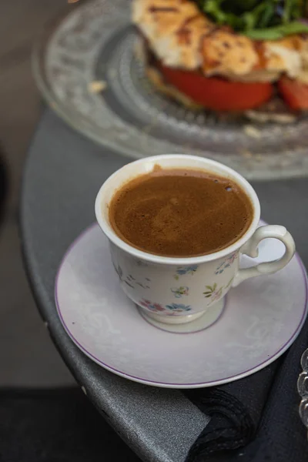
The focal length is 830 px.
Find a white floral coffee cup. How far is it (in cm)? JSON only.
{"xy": [185, 274], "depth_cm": 34.1}
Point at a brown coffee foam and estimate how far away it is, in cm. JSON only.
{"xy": [180, 212], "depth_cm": 35.9}
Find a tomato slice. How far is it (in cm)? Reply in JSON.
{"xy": [217, 89], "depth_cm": 52.6}
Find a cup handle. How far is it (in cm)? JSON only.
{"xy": [255, 252], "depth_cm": 36.2}
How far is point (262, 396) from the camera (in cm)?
33.9
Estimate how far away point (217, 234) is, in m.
0.351
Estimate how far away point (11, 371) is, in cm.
69.0
